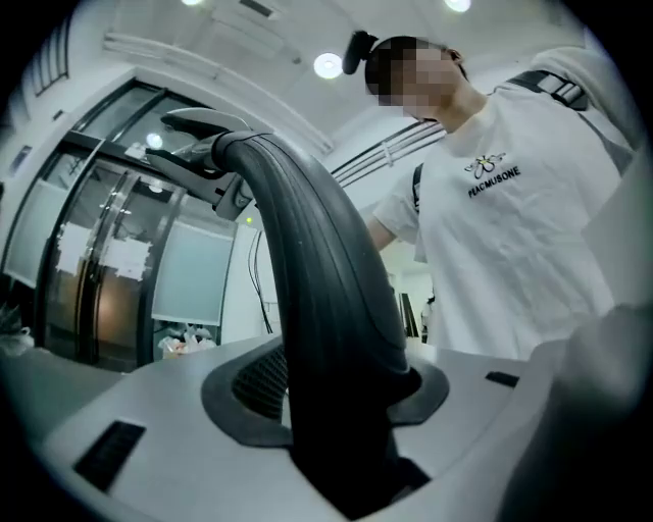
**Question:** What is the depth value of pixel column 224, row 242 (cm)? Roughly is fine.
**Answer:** 213 centimetres.

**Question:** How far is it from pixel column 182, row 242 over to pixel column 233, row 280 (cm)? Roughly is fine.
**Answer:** 92 centimetres.

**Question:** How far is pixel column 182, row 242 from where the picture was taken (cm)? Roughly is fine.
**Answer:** 167 centimetres.

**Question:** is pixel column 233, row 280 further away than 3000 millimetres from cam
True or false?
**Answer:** False.

